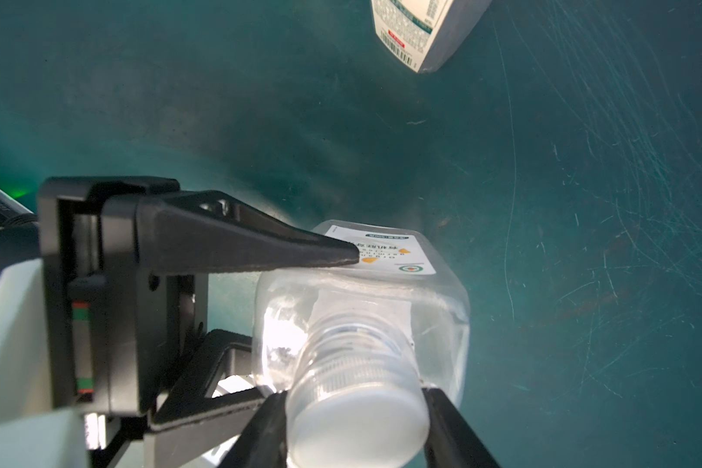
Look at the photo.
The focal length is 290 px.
Tell me the sideways distance I'd have to cover to line up with the white bottle cap. Measure in centimetres. Answer in a sentence.

Laterally, the white bottle cap lies away from the gripper tips by 0.2 cm to the right.

distance from camera to the white bottle cap? Measure in centimetres. Answer in a sentence.

The white bottle cap is at a depth of 7.7 cm.

